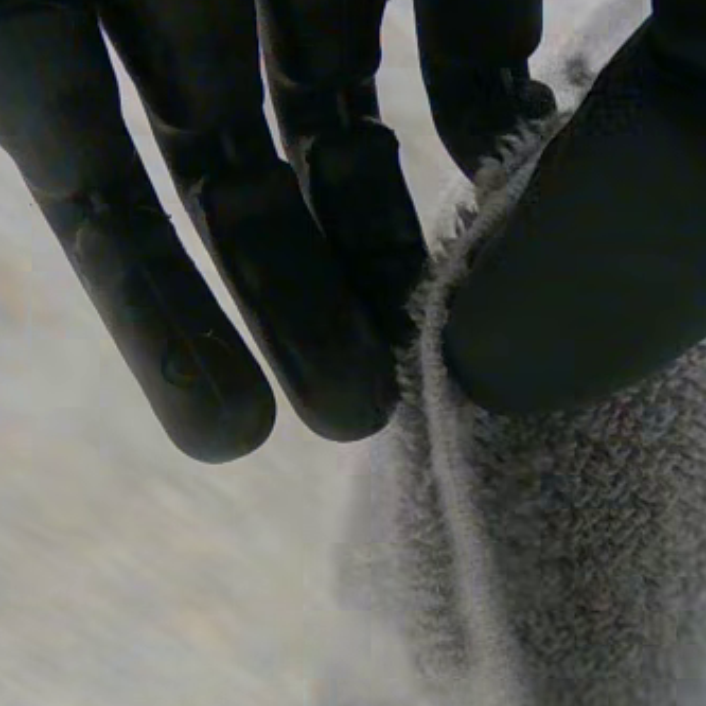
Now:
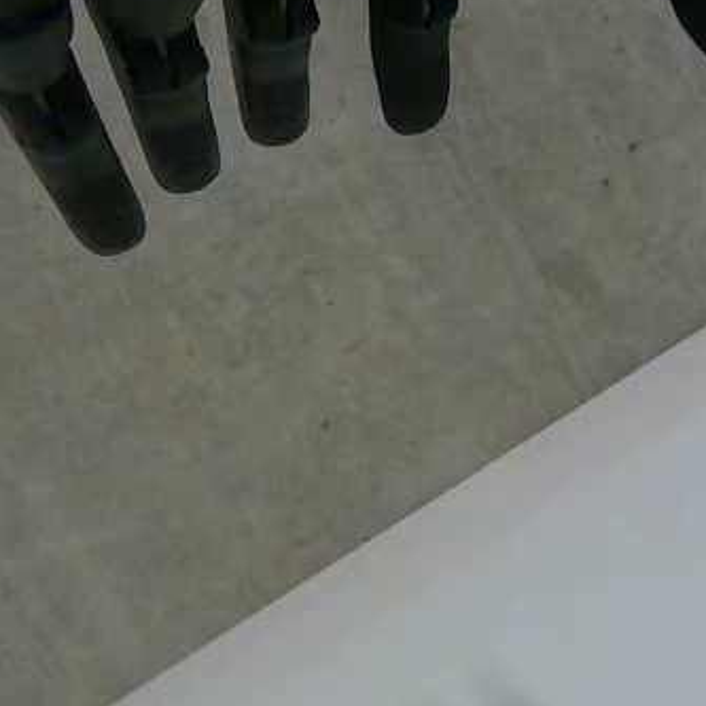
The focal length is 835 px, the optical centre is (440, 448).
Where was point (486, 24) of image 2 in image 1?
[428, 114]
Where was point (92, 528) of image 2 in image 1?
out of view
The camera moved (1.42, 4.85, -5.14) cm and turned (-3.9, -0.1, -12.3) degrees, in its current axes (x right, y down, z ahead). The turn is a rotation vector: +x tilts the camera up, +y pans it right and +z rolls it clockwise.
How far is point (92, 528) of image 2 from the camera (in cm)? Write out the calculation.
In image 1: out of view, so can't triangulate
Estimated depth ≈ 63.5 cm
